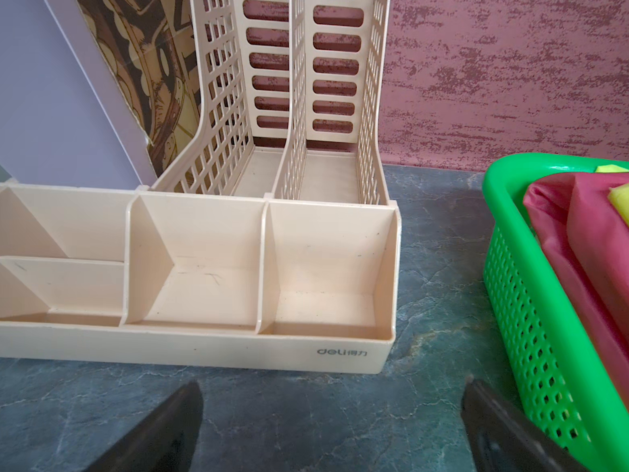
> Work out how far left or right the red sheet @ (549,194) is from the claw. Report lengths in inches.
My estimate is 6.5 in to the right.
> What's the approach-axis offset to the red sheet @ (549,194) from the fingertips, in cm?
Approximately 13.8 cm.
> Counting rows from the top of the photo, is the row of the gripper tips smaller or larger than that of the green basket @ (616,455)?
The row number is smaller for the gripper tips.
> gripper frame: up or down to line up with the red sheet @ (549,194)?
You'd move up.
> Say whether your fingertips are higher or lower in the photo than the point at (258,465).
In the photo, the fingertips appear higher than the point at (258,465).
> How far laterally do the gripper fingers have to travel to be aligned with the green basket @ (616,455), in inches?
Approximately 3.6 in to the right.
